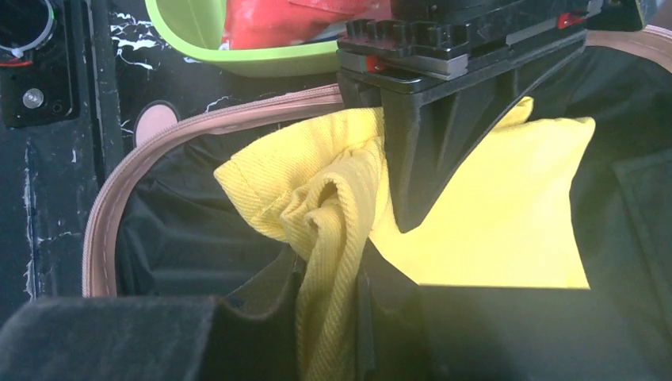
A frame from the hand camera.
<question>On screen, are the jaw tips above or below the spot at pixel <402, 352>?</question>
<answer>above</answer>
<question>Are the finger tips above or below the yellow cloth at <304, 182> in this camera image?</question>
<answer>below</answer>
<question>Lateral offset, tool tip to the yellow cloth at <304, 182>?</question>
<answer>1 centimetre left</answer>
